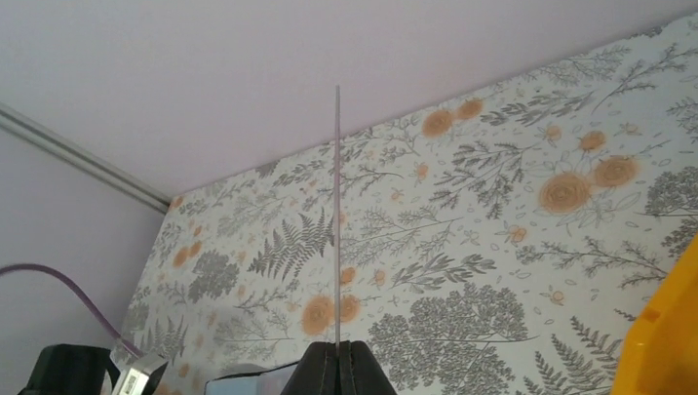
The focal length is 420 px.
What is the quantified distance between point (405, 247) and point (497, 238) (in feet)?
0.318

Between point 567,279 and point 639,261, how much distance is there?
0.162 ft

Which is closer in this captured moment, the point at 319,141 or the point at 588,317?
the point at 588,317

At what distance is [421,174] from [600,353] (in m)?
0.250

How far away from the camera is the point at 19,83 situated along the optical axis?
617 millimetres

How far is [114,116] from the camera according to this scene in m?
0.655

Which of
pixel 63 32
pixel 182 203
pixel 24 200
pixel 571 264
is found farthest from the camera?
pixel 182 203

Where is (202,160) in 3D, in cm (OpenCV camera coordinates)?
(-25.9, -6.5, 73.3)

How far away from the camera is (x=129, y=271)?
31.55 inches

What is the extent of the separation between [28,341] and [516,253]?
0.752 meters

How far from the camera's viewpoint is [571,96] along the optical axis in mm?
414

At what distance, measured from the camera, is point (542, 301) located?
333 millimetres

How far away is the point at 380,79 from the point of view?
1.671ft

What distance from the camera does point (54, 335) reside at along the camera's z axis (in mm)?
681

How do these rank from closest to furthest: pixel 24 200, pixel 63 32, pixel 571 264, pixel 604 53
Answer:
1. pixel 571 264
2. pixel 604 53
3. pixel 63 32
4. pixel 24 200

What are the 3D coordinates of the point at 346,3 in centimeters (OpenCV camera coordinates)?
(-0.3, -19.4, 42.7)

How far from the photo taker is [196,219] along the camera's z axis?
0.755 metres

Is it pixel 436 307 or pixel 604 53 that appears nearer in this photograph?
pixel 436 307

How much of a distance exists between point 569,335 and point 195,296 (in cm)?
51.9

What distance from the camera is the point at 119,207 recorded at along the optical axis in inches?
31.95

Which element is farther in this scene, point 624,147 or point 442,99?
point 442,99

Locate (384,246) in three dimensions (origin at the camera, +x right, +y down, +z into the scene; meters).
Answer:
(0.039, 0.054, 0.460)

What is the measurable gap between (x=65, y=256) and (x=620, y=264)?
81.7 cm
